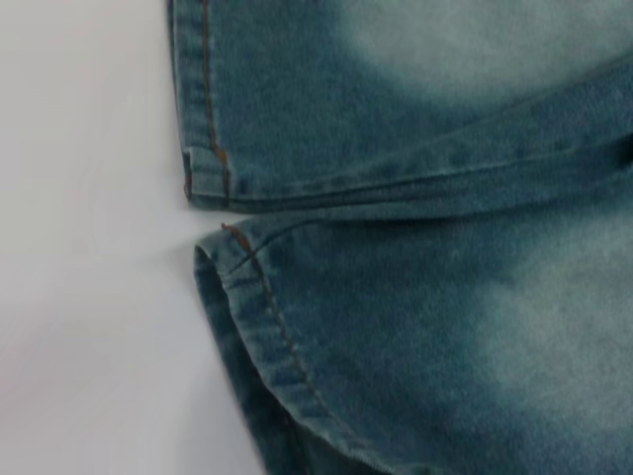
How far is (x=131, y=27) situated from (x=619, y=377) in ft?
0.89

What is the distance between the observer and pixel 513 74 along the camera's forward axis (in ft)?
0.96

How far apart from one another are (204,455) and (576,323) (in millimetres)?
159

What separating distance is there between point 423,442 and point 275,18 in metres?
0.21

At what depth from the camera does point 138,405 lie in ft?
0.78

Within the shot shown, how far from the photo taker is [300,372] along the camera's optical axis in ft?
0.79

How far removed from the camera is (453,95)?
0.29 meters

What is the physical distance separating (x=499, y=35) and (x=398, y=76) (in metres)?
0.06

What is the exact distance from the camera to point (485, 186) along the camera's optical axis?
0.26 m

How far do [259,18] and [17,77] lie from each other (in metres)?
0.12

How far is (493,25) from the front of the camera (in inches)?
11.90

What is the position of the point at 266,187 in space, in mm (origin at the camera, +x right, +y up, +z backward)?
(-19, 23, -266)

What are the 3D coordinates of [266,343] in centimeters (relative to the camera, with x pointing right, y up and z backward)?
(-1.8, -4.2, -24.4)

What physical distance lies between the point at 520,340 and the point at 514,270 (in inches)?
1.15

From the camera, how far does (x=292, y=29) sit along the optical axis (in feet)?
0.98

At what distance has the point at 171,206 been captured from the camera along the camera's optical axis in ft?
0.88

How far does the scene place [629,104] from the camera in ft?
0.87

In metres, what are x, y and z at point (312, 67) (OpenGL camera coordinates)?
(0.001, 0.083, -0.291)
